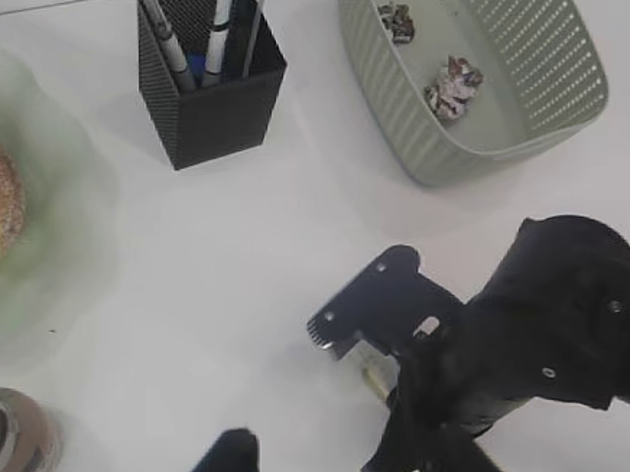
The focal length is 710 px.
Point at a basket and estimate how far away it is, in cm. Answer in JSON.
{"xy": [505, 130], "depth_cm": 61.5}
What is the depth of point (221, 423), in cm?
48.6
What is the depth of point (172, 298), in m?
0.501
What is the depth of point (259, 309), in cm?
51.3
